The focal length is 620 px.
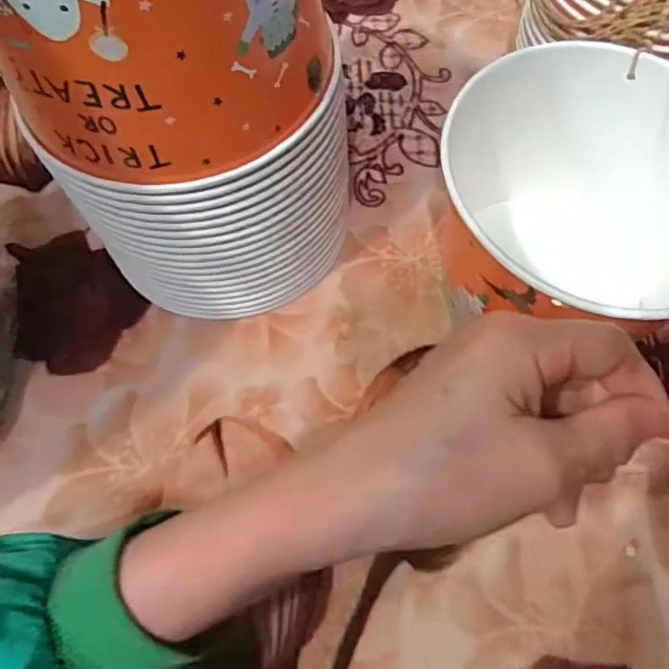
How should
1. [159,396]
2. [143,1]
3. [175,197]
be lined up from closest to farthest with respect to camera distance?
[143,1]
[175,197]
[159,396]

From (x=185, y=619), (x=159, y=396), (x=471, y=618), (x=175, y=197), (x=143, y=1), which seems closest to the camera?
(x=143, y=1)

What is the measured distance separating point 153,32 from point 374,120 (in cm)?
28.2

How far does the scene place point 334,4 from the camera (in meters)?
0.52

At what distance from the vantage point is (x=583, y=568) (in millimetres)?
342

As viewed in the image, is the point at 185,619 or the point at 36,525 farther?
the point at 36,525

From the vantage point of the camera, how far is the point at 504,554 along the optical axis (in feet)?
1.15

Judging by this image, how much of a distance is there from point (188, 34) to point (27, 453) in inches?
10.66

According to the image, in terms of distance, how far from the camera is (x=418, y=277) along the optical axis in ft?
1.36

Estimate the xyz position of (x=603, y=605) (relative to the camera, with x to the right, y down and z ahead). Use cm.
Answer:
(14.1, 13.8, 33.3)

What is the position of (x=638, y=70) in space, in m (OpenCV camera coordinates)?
(0.172, -0.149, 0.319)

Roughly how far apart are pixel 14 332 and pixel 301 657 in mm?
259

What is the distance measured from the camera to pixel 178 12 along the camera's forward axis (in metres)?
0.21

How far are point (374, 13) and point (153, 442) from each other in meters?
0.40

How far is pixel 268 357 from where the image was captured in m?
0.40

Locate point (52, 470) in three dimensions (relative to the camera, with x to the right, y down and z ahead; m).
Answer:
(-0.160, 0.074, 0.380)

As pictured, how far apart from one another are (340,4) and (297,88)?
31.5cm

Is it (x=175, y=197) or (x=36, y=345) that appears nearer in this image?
(x=175, y=197)

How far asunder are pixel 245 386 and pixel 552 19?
32.5 cm

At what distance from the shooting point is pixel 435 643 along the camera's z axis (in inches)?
13.22

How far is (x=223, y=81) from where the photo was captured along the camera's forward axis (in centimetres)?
24.0

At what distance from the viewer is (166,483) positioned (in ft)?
1.22
